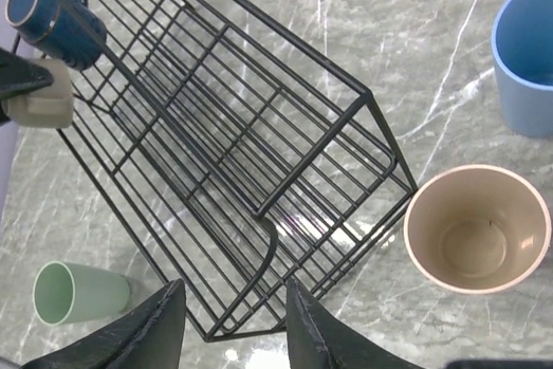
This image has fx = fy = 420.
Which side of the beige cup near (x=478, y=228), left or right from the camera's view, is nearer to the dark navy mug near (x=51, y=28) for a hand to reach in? left
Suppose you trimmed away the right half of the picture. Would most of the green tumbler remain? yes
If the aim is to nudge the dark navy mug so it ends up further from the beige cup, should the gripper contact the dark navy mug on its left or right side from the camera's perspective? right
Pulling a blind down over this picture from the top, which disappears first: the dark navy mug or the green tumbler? the dark navy mug
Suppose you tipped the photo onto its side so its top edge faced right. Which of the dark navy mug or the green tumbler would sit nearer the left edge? the green tumbler
